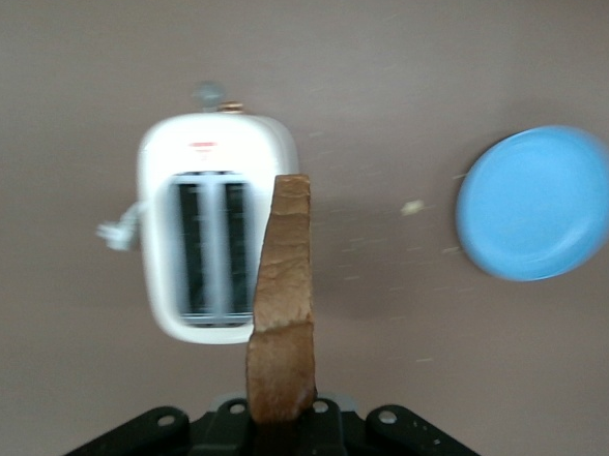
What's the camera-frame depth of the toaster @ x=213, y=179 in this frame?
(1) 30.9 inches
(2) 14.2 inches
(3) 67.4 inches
(2)
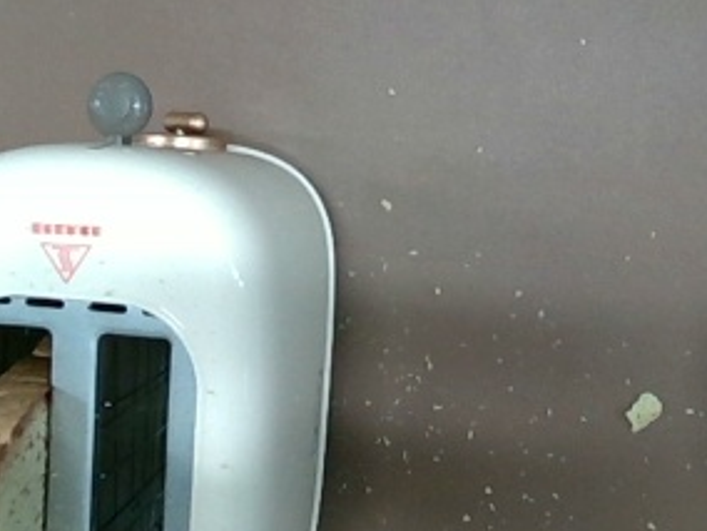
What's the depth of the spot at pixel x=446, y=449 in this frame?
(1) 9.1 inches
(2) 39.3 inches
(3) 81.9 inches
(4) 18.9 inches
(4)
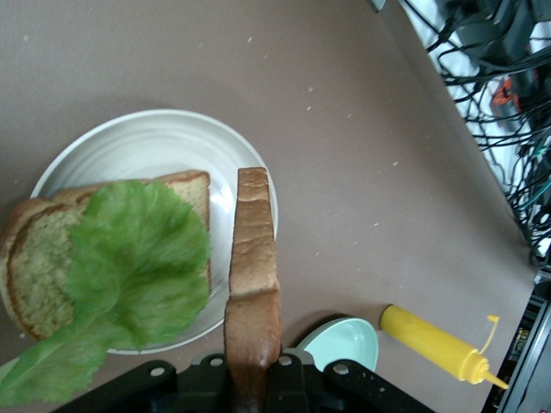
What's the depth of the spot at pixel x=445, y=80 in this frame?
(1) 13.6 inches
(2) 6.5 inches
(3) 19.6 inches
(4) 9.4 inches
(3)
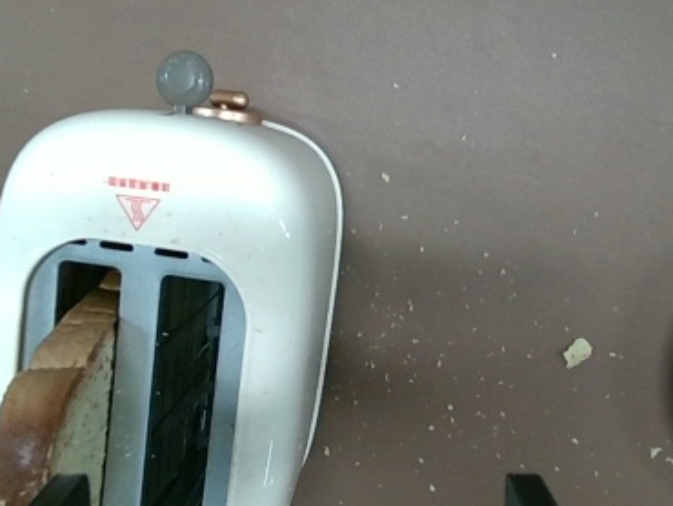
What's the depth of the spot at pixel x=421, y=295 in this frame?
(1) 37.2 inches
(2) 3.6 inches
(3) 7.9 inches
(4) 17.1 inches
(4)
